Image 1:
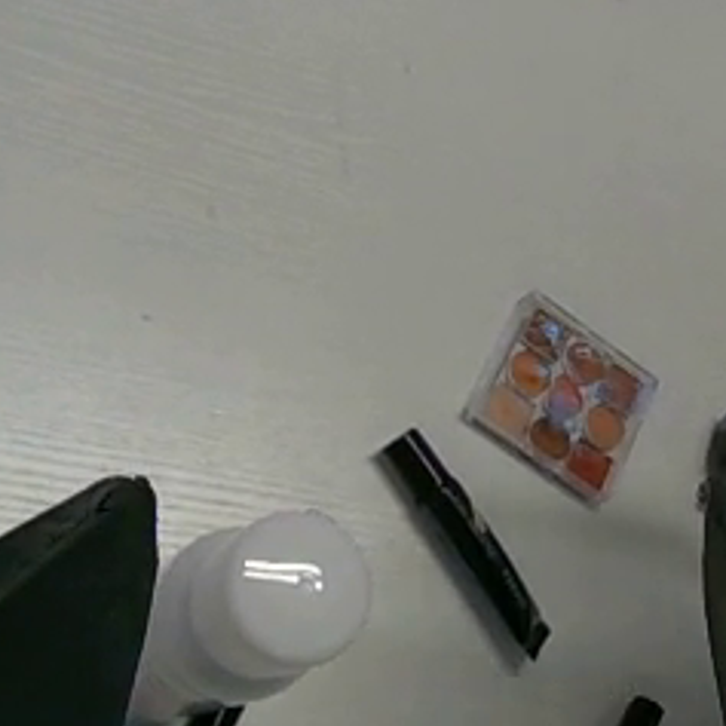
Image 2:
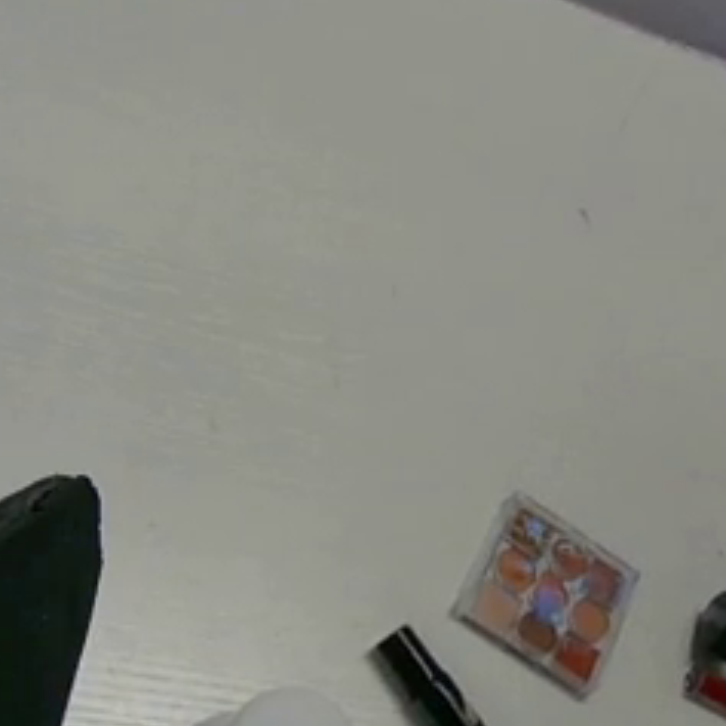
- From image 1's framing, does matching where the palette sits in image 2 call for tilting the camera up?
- Yes.
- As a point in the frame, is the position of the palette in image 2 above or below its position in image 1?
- Below.
